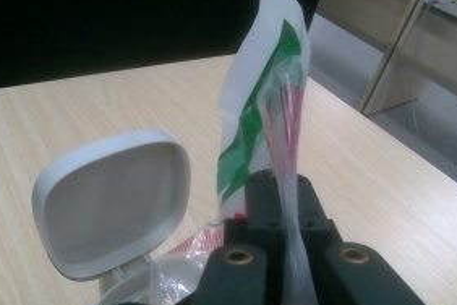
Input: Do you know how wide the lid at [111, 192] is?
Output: approximately 7.3 cm
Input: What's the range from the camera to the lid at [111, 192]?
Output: approximately 16.1 cm
